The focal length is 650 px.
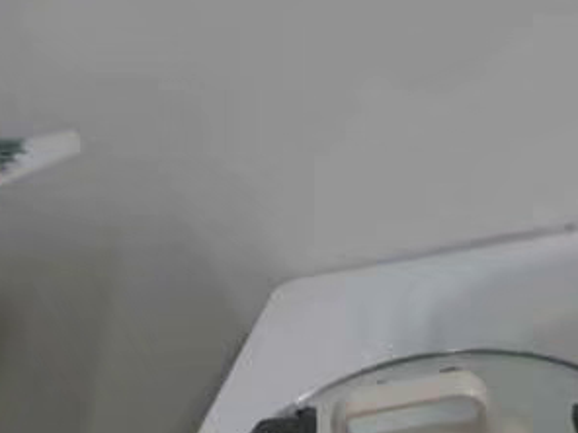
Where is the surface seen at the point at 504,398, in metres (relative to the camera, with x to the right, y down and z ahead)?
(0.143, 0.121, 0.403)

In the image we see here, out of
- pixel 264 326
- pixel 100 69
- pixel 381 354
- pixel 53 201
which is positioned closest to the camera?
pixel 381 354

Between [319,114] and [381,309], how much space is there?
0.701ft

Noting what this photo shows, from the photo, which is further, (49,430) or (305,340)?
(49,430)

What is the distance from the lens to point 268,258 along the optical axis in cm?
74.8

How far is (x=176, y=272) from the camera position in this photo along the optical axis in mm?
781

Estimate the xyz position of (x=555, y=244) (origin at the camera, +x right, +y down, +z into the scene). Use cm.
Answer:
(27.6, 2.8, 63.2)

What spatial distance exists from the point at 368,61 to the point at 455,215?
0.603 feet

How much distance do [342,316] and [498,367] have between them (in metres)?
0.20

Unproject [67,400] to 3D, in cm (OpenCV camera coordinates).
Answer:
(-28.2, 24.1, 88.2)

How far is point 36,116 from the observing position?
753mm

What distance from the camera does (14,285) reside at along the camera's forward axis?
2.744 feet

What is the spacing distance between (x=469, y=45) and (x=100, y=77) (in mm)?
378

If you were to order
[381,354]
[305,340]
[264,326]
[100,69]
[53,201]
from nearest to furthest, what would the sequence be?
1. [381,354]
2. [305,340]
3. [264,326]
4. [100,69]
5. [53,201]

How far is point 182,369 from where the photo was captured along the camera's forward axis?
82.7cm

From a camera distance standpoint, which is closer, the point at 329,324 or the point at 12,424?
the point at 329,324

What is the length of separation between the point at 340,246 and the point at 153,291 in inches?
9.21

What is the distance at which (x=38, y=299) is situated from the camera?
2.743 ft

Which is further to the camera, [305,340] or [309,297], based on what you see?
[309,297]

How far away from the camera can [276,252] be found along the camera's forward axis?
2.440 ft

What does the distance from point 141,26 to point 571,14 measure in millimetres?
420

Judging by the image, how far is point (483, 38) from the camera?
0.61 meters

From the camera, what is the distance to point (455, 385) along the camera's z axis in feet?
1.07
